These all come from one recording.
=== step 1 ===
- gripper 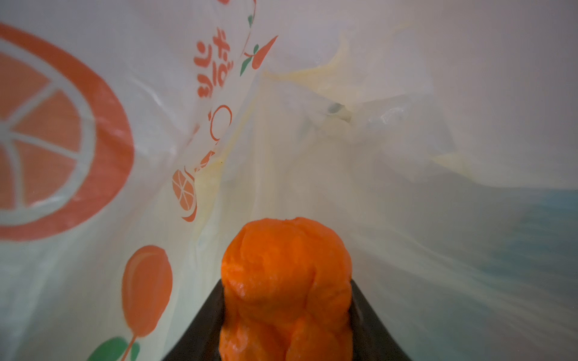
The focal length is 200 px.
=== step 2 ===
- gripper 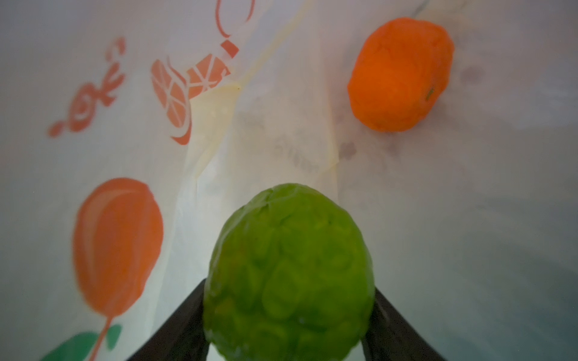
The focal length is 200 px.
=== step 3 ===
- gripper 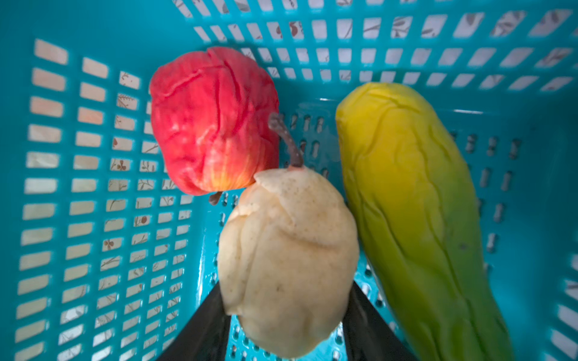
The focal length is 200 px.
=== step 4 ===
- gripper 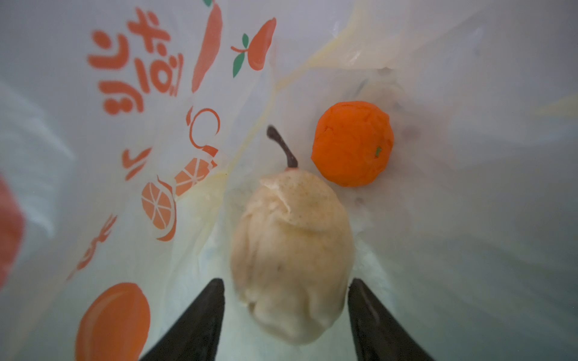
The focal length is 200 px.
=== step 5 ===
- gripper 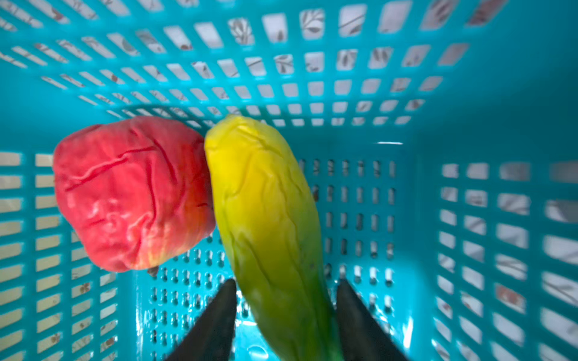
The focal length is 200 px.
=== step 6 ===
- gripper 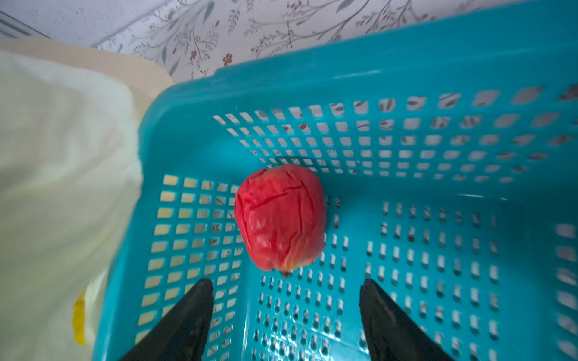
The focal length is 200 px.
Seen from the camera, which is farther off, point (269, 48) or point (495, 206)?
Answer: Point (269, 48) is more distant.
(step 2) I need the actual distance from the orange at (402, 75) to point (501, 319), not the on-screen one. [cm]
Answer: It comes to 16.7 centimeters.
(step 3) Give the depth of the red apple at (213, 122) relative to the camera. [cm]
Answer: It's about 8.5 centimeters away.
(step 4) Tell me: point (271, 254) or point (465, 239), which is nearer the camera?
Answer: point (271, 254)
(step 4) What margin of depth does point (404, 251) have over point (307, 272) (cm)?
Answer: Point (404, 251) is farther by 7.5 centimeters.
